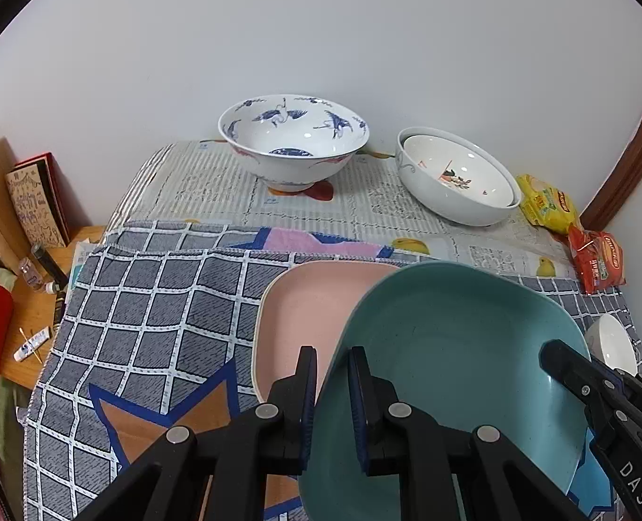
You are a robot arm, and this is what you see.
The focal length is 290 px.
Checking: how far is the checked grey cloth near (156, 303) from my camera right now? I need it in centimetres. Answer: Somewhere near 22.4 centimetres.
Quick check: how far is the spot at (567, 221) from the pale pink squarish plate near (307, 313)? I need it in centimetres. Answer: About 50.5 centimetres.
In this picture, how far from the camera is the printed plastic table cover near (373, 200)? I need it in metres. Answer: The depth is 0.365 metres.
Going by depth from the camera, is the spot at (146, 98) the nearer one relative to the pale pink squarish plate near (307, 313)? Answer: no
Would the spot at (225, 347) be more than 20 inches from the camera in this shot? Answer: no
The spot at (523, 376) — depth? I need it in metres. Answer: I'd estimate 0.123 metres.
